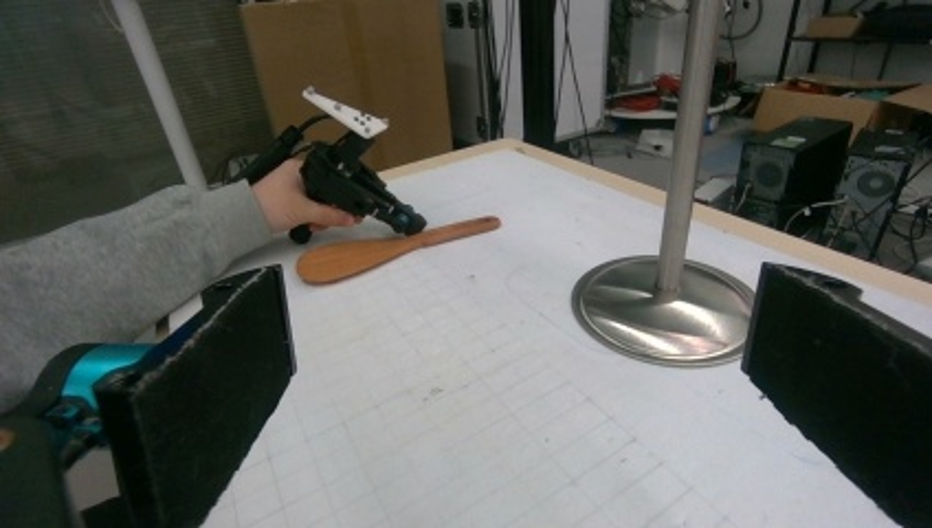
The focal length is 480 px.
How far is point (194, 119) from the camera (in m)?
2.40
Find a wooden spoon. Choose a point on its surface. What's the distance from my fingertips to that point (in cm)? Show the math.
Where the fingertips would meet: pixel (503, 291), depth: about 11.2 cm
Wooden spoon: pixel (335, 260), depth: about 49.5 cm
Forward = object depth - fingertip depth = 49.5 - 11.2 = 38.3 cm
Right of the fingertips: about -14.3 cm
Down from the fingertips: about -0.9 cm
Total distance = sqrt(forward^2 + right^2 + down^2) = sqrt(38.3^2 + (-14.3)^2 + (-0.9)^2) = 40.9 cm
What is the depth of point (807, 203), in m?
1.64
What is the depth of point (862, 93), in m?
2.31
